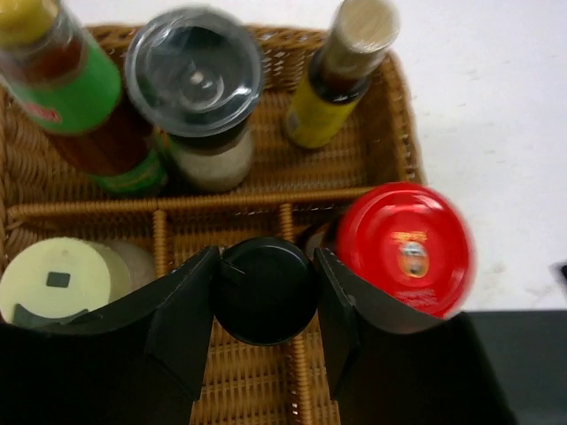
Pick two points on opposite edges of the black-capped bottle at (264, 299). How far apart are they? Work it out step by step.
True span ≈ 3.9 cm
Endpoints: (264, 237), (264, 345)
Apparent span = 345 − 237 = 108 px
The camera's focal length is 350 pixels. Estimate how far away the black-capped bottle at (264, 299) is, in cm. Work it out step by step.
Depth = focal length × true span / apparent span = 350 × 3.9 / 108 = 12.6 cm
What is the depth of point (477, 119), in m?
0.346
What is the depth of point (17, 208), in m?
0.205
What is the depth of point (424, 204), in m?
0.159
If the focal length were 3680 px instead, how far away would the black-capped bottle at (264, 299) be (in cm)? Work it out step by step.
Depth = focal length × true span / apparent span = 3680 × 3.9 / 108 = 132.9 cm
